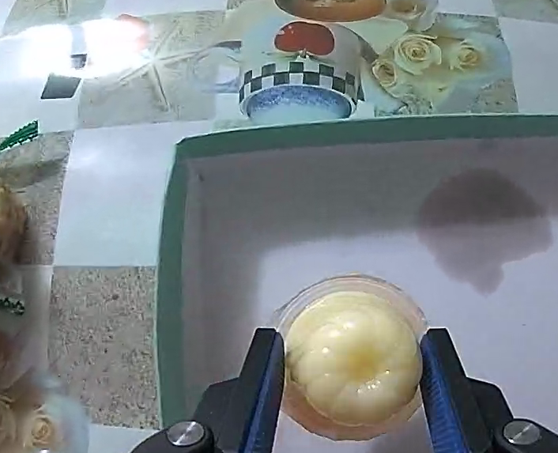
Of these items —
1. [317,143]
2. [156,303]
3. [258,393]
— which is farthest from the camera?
[317,143]

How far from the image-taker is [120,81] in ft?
0.691

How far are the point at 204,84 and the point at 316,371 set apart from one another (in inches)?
5.78

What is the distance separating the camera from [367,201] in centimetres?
18.2

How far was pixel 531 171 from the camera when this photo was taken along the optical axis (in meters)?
0.182

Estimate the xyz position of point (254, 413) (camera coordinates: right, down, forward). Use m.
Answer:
(-0.005, 0.036, 0.088)

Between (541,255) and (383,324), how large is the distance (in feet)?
0.346

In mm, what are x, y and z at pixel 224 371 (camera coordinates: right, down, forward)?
(-20, 51, 167)

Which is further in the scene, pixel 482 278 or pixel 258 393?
pixel 482 278

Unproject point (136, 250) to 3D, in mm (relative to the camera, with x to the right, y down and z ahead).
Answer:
(-56, 9, 186)

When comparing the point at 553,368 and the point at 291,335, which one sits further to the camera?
the point at 553,368

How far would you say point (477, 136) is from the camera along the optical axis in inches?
6.71

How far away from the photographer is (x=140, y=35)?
21.8 cm

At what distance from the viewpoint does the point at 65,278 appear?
184 mm

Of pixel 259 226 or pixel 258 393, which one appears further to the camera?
pixel 259 226

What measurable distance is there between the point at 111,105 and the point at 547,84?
203 millimetres

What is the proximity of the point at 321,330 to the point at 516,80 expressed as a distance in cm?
16.4

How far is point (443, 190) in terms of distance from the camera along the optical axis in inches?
7.14

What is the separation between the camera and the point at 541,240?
6.82 inches

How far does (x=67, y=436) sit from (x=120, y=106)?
0.462 feet

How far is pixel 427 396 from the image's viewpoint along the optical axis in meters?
0.100

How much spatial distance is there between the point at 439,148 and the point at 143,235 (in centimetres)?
12.0

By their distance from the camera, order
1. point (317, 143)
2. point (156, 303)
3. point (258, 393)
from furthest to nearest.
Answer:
point (317, 143) → point (156, 303) → point (258, 393)
